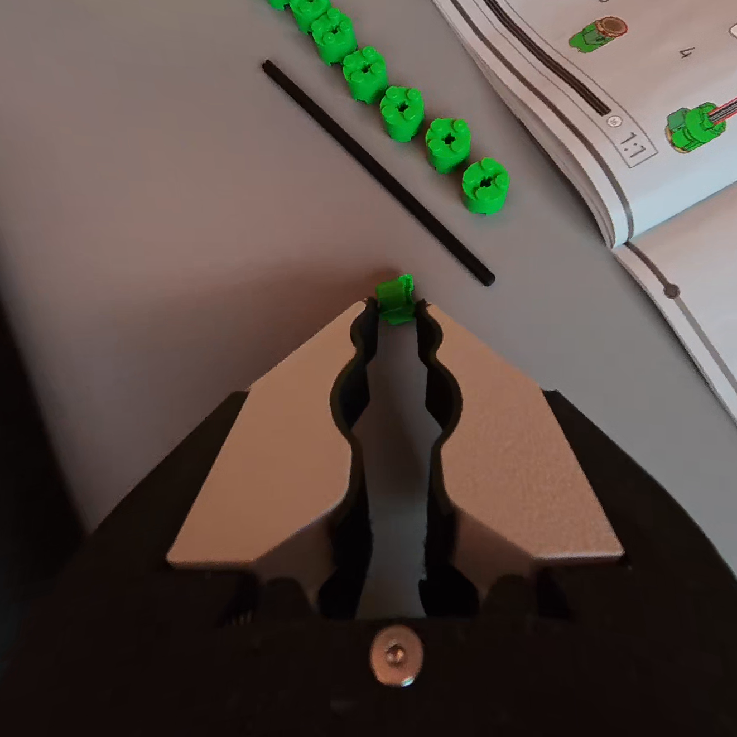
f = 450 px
Operator: Say the depth of the spot at <124, 593>. (Unit: cm) Reply in plain English.
Robot: Seen from the camera, the spot at <124, 593> lies at a depth of 6.5 cm.
Operator: Roughly how much farther back than the spot at <194, 459> is the spot at <521, 203>? (Unit: cm) Reply in plain English.
Robot: The depth of the spot at <521, 203> exceeds that of the spot at <194, 459> by 7.0 cm.
Operator: Say whether the spot at <499, 360> sits closer to the lens than the spot at <215, 365> does.
Robot: Yep.
Operator: Where along the depth axis is the spot at <375, 589>, counting from the camera? (Unit: cm) Reply in plain English.
Robot: The distance between the camera and the spot at <375, 589> comes out to 14.6 cm.
Operator: From the viewpoint of this shot, is the spot at <386, 103> under 9 cm away?
Robot: Nope.
Operator: Measure how far the spot at <499, 360> and the spot at <215, 365> are from each other. (Unit: cm) Reply in plain English.
Robot: Going straight from the spot at <499, 360> to the spot at <215, 365> covers 10.6 cm.
